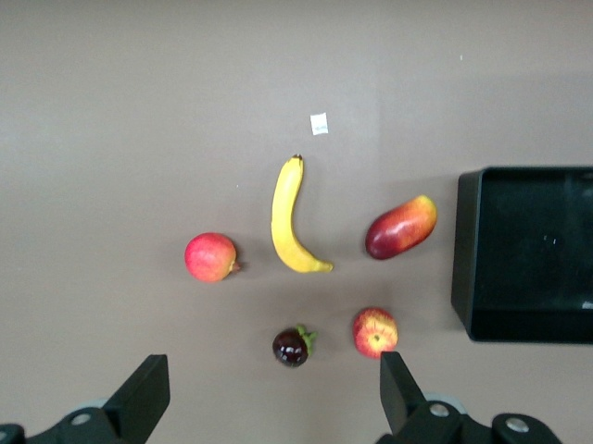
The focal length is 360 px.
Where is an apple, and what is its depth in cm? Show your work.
Location: (374, 331)
Endpoints: (375, 307), (375, 359)
Span in pixels = 359 - 307 = 52 px
Actual span ≈ 7.7 cm
Depth = focal length * actual span / span in pixels = 360 * 7.7 / 52 = 53.3 cm
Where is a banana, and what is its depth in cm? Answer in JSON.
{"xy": [283, 218], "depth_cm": 55.5}
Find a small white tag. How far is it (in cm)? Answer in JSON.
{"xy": [318, 124], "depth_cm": 55.5}
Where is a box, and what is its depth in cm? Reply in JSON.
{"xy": [528, 328], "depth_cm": 51.2}
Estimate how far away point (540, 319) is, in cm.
54.2
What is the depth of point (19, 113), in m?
0.59
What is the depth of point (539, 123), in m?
0.53
